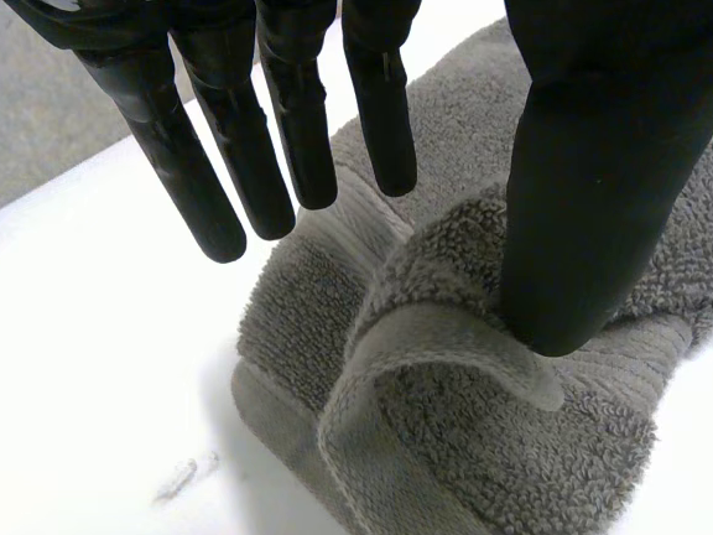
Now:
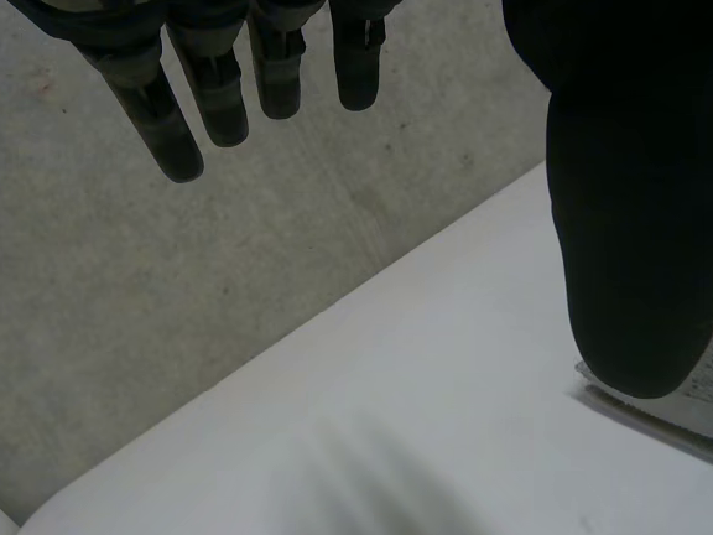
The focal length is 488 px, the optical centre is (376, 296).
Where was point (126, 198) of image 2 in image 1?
out of view
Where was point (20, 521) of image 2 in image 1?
out of view
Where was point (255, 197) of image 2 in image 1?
out of view
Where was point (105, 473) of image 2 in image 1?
out of view
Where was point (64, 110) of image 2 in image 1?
out of view
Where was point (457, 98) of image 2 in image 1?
out of view
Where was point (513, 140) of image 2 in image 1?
out of view
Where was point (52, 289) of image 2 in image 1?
out of view
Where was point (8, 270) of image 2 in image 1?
out of view
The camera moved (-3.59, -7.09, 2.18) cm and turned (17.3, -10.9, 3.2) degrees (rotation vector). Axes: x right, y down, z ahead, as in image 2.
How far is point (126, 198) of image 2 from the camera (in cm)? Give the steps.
Match in image 1: out of view, so can't triangulate
Depth ~ 58.9 cm
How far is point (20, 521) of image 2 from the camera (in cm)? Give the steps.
Match in image 1: out of view, so can't triangulate
Depth ~ 59.4 cm
